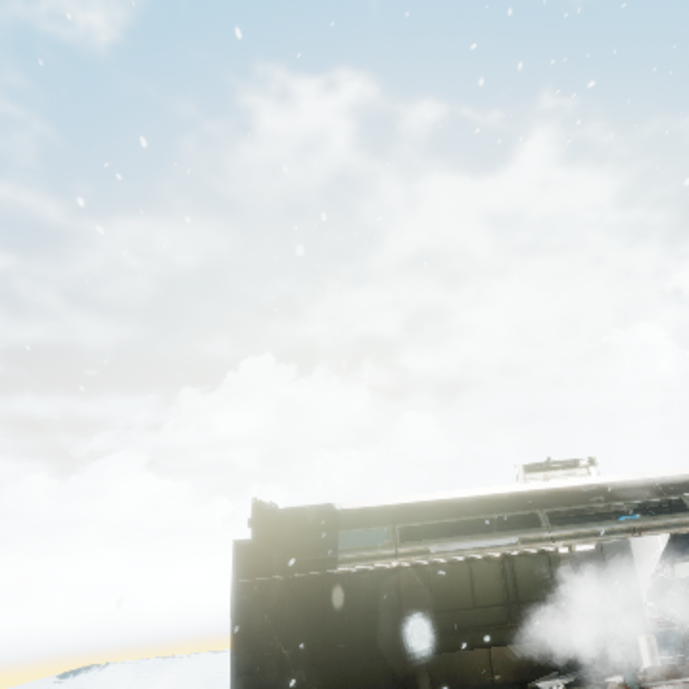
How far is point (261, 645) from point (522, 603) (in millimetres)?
5600

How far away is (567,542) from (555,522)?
649cm

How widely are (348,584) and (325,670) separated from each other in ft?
5.66

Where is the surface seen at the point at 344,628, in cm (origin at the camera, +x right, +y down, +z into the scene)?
(9, 612, 1301)

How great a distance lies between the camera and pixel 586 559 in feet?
43.0

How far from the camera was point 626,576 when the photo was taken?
1245cm

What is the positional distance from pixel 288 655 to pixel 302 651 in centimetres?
28

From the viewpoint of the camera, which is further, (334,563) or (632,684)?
(334,563)

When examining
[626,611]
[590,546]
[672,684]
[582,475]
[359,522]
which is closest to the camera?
[672,684]

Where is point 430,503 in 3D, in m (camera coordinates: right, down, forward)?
(2.44, 4.44, 16.38)

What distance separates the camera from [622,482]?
52.7 ft

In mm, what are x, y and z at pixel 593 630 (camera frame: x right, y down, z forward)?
(5444, 6285, 12586)

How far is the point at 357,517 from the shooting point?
16.3 m

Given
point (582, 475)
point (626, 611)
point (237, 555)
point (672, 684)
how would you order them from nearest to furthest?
point (672, 684) < point (626, 611) < point (237, 555) < point (582, 475)

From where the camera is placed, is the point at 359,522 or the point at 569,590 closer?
the point at 569,590

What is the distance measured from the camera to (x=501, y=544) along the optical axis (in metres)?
13.7

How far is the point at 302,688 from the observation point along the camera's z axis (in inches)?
500

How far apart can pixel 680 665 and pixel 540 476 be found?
8.00 meters

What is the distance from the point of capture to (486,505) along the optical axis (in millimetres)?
15919

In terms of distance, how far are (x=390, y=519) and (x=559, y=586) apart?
4.71 m

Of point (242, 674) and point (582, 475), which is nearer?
point (242, 674)

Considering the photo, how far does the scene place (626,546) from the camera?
12.6 meters

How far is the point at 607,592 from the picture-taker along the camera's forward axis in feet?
42.0
